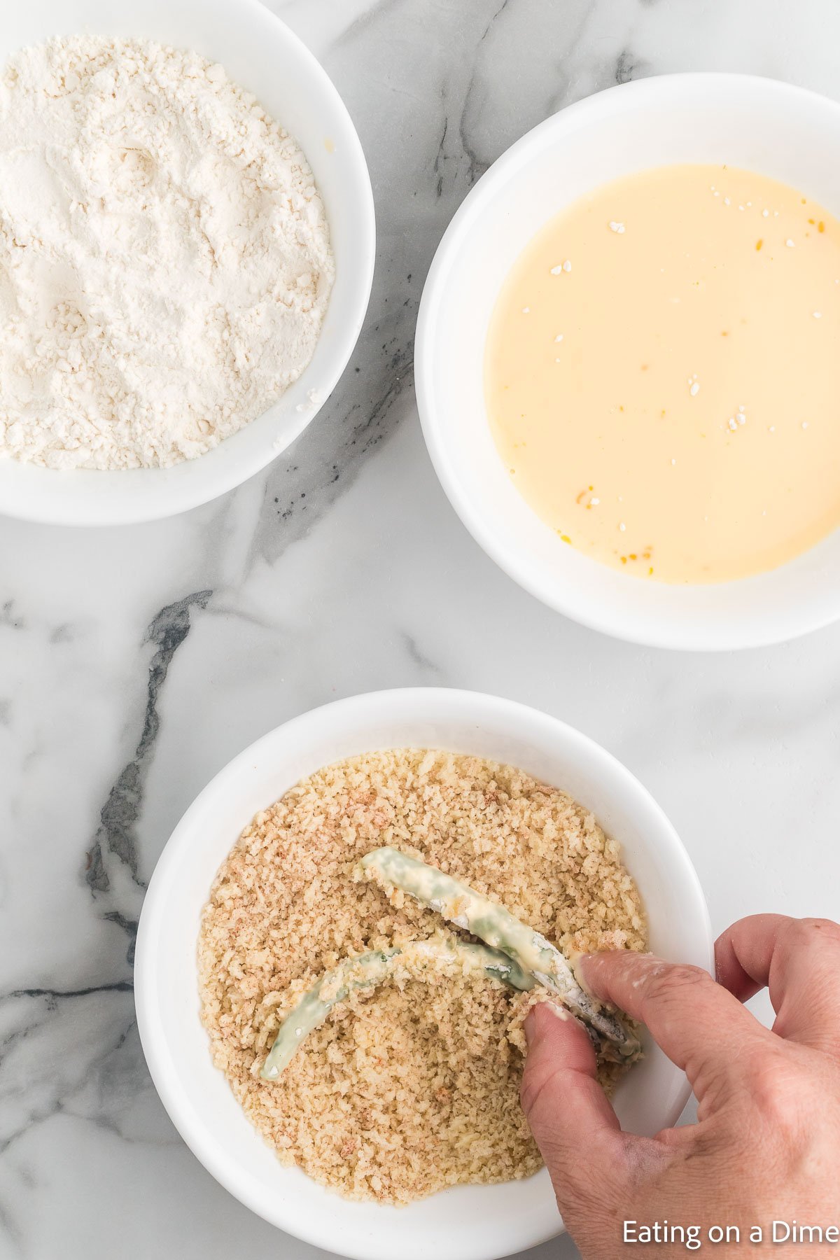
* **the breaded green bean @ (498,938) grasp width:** 1 cm.
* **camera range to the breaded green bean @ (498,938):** 39 cm.
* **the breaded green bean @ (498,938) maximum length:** 9 cm.
